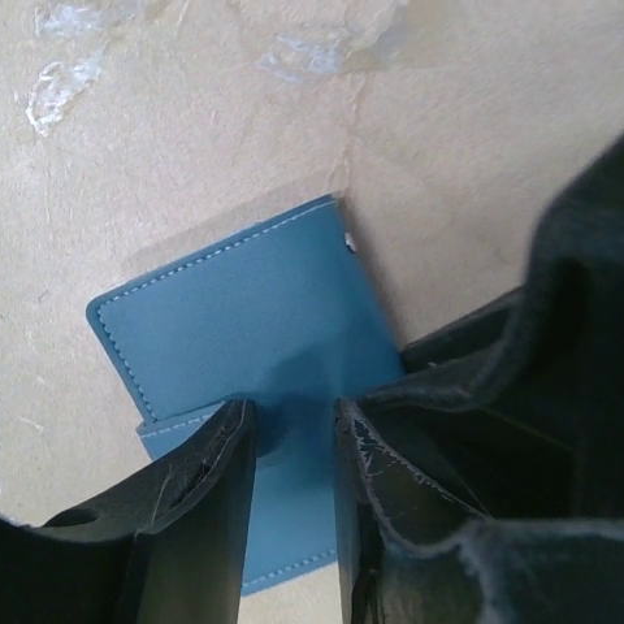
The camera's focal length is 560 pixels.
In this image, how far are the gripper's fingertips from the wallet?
0.030 metres
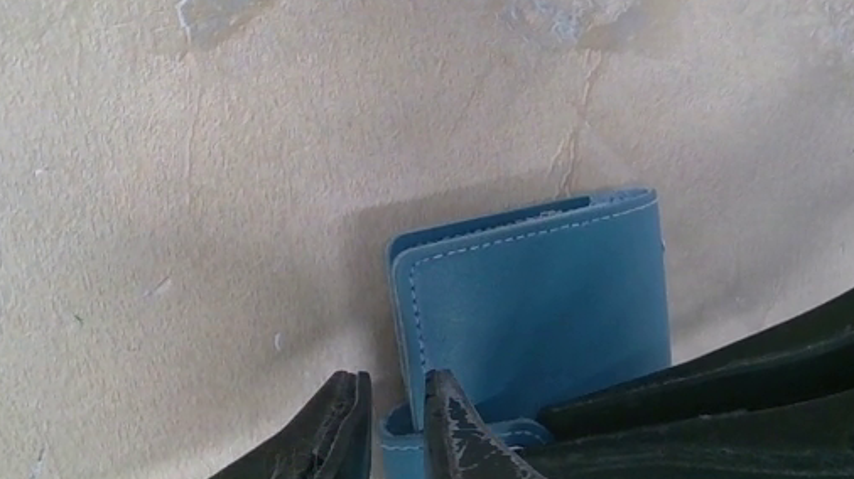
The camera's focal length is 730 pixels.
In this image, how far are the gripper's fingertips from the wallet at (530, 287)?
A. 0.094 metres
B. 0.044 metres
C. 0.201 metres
B
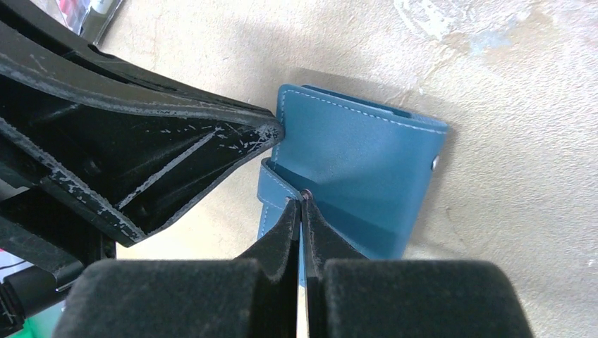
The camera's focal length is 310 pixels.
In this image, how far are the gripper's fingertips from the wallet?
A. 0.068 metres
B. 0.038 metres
B
